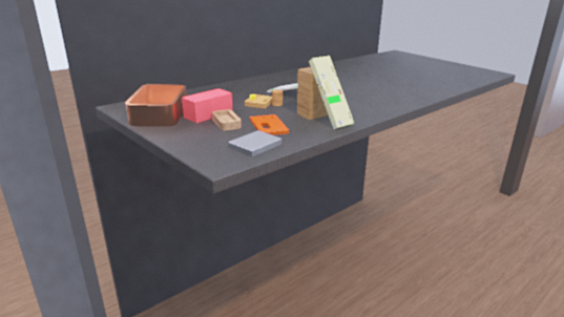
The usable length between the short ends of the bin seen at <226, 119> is 7.4 cm.
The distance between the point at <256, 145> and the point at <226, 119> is 20.2 cm.
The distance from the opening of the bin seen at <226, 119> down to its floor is 1.2 cm.
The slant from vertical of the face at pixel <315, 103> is 0 deg.
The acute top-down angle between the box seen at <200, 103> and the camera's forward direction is 44 deg.
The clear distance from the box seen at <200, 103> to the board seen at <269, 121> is 7.5 cm.
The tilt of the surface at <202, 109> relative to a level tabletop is 90 deg.
